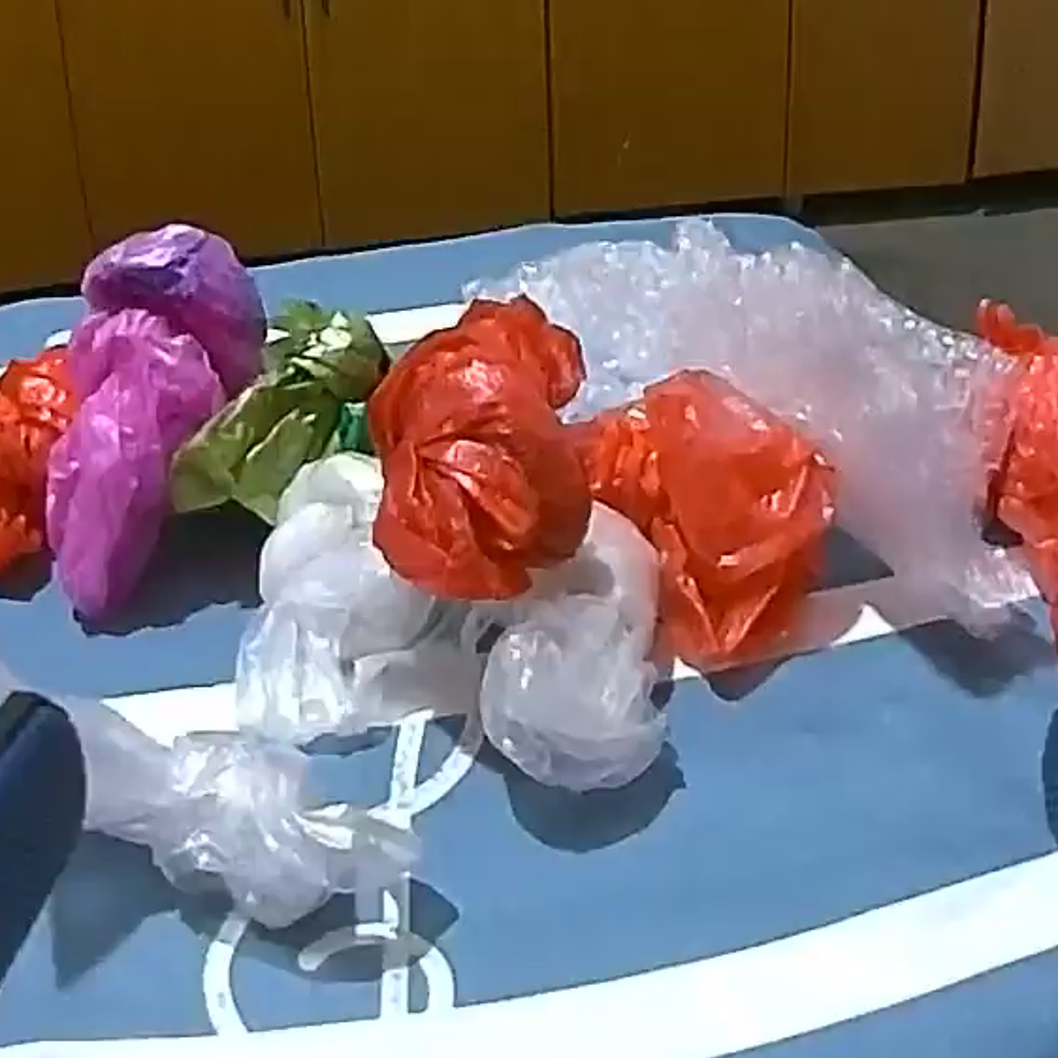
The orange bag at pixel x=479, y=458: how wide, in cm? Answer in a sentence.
For the orange bag at pixel x=479, y=458, the width is 5.6 cm.
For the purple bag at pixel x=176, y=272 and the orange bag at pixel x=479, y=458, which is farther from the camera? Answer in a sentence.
Measured from the camera, the farther of the purple bag at pixel x=176, y=272 and the orange bag at pixel x=479, y=458 is the purple bag.
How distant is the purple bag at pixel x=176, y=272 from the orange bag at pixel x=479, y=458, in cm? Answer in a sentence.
In the real scene, the orange bag at pixel x=479, y=458 and the purple bag at pixel x=176, y=272 are separated by 15.2 cm, point to point.
